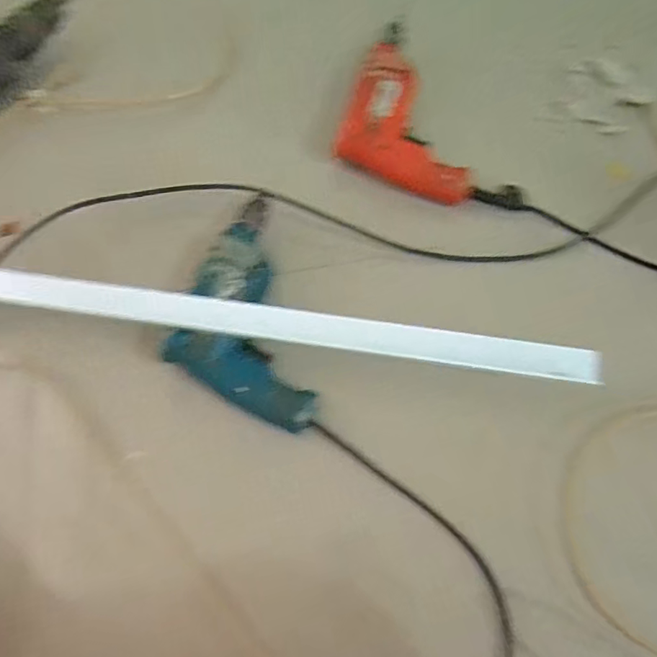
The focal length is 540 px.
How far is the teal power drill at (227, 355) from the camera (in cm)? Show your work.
Endpoints: (242, 206), (300, 433)
Real size ≈ 24.4 cm
Size in the image = sqrt((300 - 242)^2 + (433 - 206)^2) = 234 px
Distance from the camera = focal length * real size / size in the image = 540 * 24.4 / 234 = 56.3 cm
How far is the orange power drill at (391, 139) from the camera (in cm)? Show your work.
Endpoints: (387, 25), (518, 209)
Real size ≈ 27.9 cm
Size in the image = sqrt((518 - 387)^2 + (209 - 25)^2) = 226 px
Distance from the camera = focal length * real size / size in the image = 540 * 27.9 / 226 = 66.7 cm
